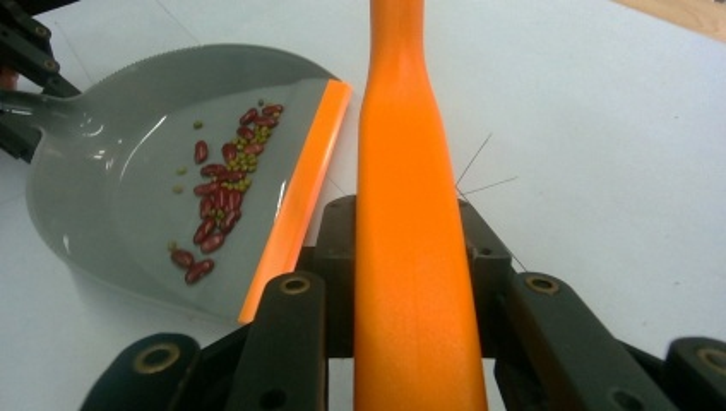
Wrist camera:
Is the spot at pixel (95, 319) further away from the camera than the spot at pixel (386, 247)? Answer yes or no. Yes
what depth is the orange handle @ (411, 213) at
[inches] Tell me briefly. Approximately 3.1 in.
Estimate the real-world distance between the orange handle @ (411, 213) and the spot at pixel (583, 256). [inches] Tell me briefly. It's about 6.2 in.
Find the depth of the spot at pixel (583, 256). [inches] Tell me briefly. 7.7 in or so.
